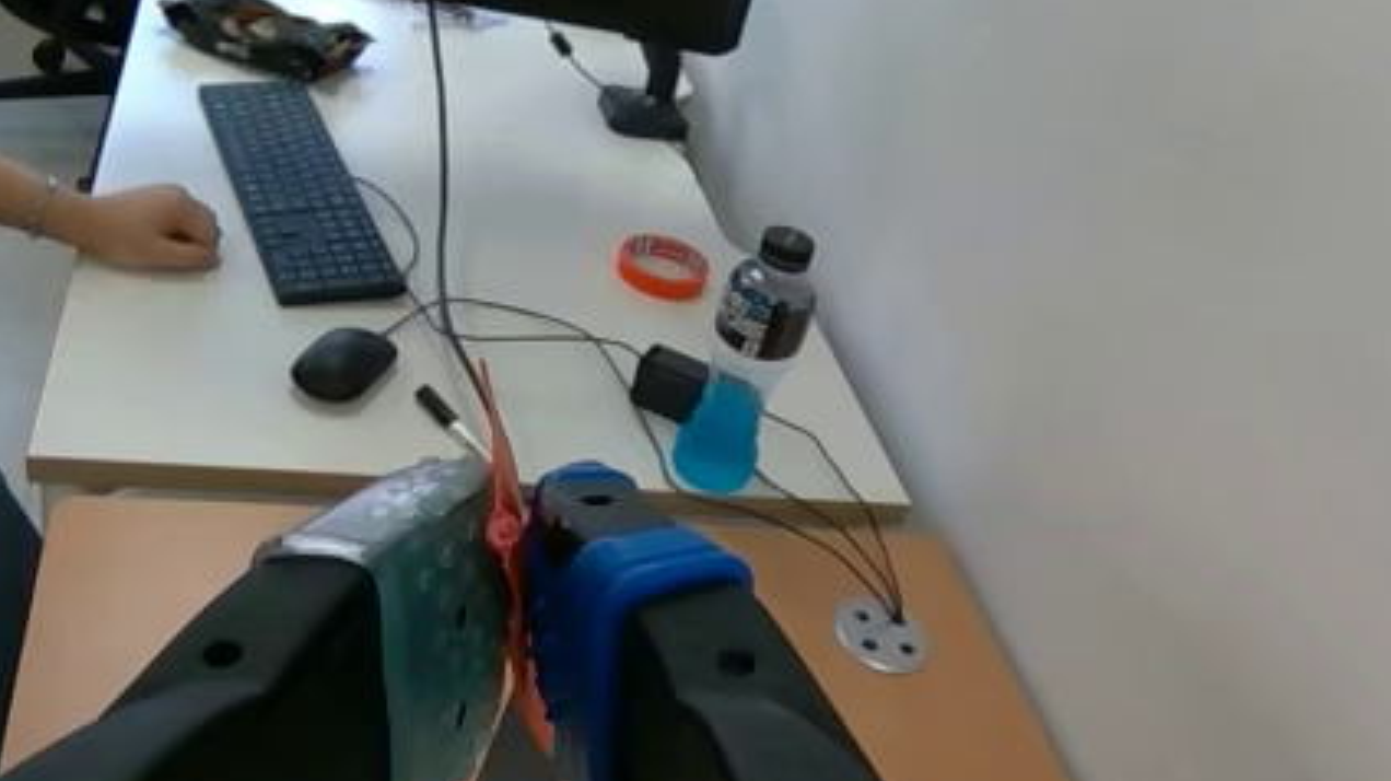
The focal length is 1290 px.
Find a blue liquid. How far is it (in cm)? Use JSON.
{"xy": [723, 438], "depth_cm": 103.4}
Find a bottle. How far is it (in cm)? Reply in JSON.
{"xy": [766, 310], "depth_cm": 93.7}
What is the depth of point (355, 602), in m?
0.10
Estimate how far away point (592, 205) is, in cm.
136.9
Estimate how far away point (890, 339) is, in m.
1.19
